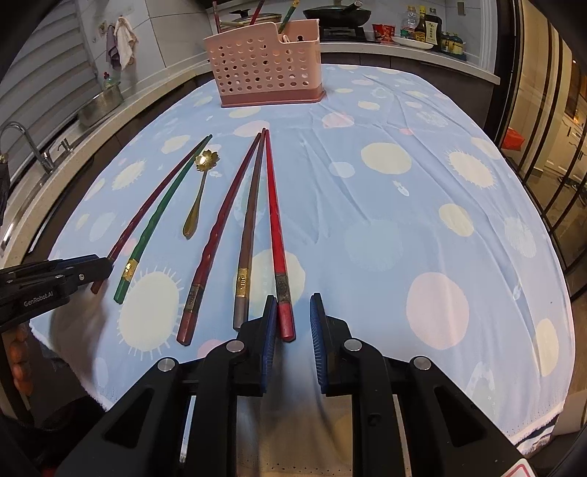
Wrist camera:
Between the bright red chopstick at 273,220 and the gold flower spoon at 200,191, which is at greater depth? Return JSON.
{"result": "gold flower spoon"}
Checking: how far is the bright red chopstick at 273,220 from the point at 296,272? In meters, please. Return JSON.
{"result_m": 0.046}
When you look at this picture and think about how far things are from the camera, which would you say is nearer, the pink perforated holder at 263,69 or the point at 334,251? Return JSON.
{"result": "point at 334,251"}
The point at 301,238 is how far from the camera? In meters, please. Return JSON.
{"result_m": 0.155}
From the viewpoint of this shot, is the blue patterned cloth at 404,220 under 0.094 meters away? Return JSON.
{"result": false}
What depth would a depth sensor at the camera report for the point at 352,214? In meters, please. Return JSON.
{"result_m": 0.162}
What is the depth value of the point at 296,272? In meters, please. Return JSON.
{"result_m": 0.140}
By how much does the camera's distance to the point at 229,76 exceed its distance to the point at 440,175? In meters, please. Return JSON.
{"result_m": 0.119}
